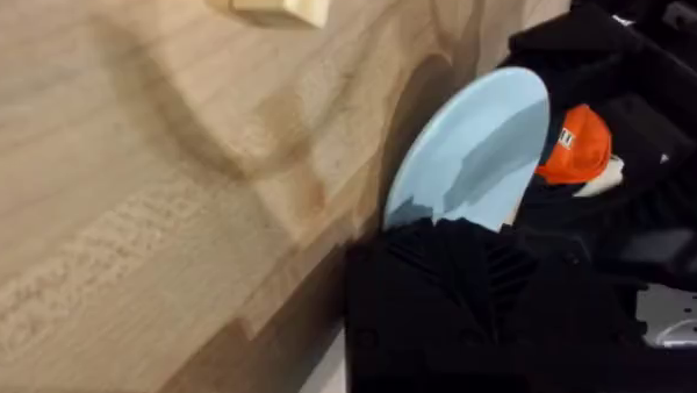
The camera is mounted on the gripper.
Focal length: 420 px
Check whether the camera can see a pale blue plate.
=> Yes
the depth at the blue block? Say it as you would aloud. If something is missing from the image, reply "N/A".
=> N/A
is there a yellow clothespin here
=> No
